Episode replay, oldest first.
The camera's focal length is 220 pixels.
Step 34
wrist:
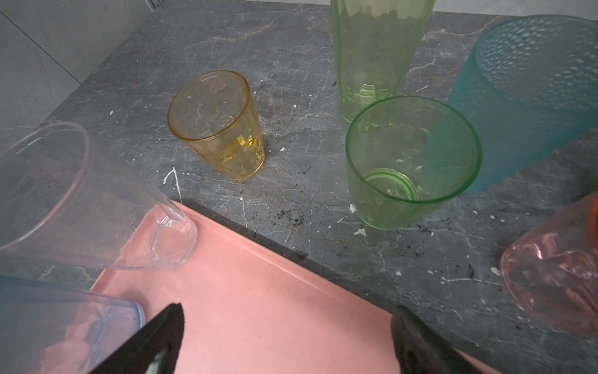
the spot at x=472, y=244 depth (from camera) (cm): 20.6
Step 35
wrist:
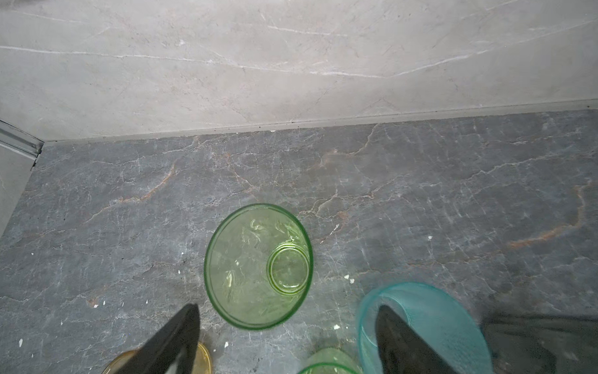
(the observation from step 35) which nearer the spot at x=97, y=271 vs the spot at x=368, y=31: spot at x=368, y=31
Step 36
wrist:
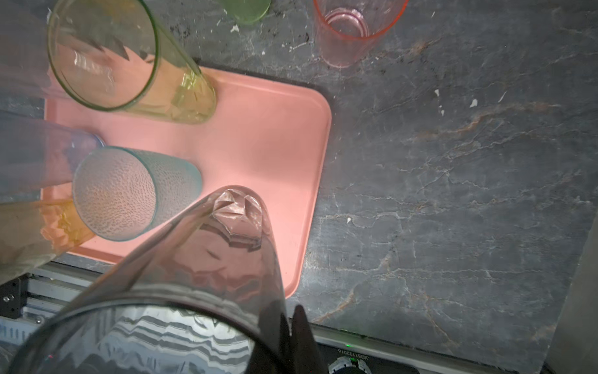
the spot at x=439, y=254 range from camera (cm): 31.0
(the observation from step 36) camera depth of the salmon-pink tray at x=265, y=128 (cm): 28.9
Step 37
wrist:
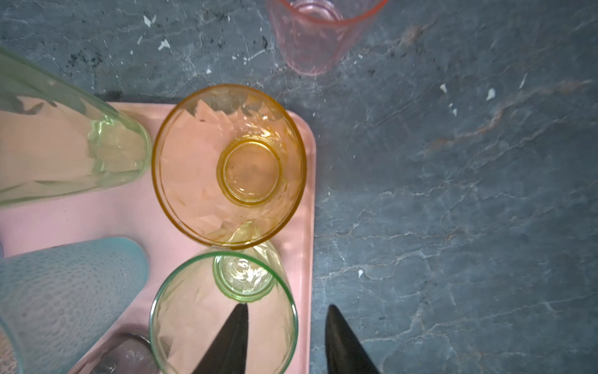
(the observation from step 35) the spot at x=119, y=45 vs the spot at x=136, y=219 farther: spot at x=136, y=219
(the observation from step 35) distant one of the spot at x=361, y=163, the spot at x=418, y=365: spot at x=361, y=163
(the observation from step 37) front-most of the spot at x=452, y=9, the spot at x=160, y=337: spot at x=160, y=337
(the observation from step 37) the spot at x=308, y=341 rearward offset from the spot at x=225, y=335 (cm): 13.8
